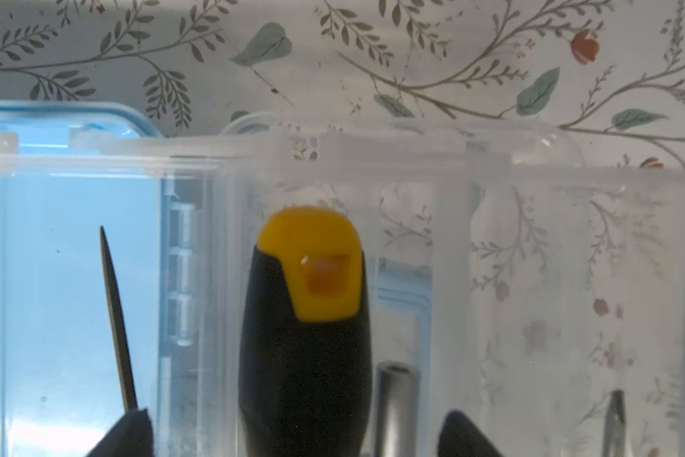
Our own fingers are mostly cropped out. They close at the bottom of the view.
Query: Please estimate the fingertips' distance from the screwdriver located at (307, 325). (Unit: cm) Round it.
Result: 2 cm
